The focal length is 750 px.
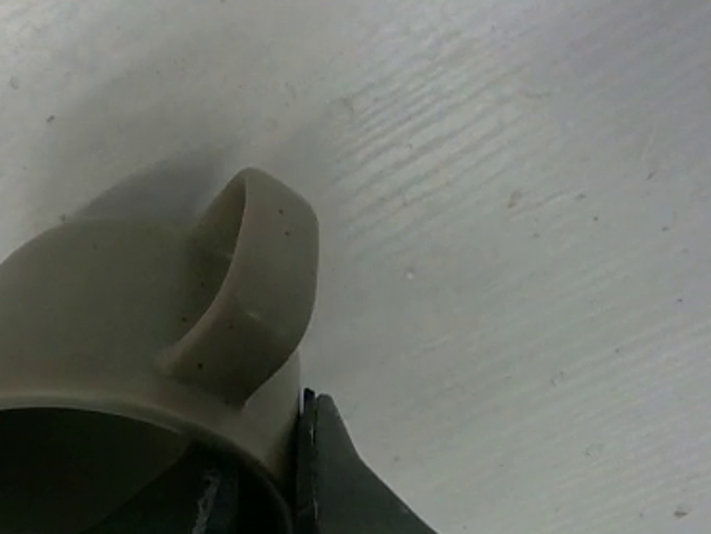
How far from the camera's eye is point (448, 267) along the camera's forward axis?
0.169 m

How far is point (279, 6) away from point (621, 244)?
0.090 meters

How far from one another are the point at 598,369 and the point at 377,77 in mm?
89

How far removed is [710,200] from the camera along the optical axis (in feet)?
0.554

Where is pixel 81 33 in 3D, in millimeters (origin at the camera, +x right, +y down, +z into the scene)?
(-52, -44, 142)

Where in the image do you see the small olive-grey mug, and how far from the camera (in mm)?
(102, 360), 102 mm

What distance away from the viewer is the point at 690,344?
18.3 cm

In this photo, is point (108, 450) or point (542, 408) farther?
point (542, 408)

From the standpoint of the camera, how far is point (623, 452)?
19.4 centimetres

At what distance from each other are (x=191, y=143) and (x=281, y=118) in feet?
0.062

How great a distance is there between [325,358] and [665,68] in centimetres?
9.4

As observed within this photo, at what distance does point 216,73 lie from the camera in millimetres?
148

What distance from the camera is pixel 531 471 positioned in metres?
0.194

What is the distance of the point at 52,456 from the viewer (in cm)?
13.4

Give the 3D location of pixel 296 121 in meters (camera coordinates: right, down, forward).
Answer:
(-0.012, -0.029, 0.153)

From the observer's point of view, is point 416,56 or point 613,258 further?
point 613,258

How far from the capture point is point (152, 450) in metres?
0.144
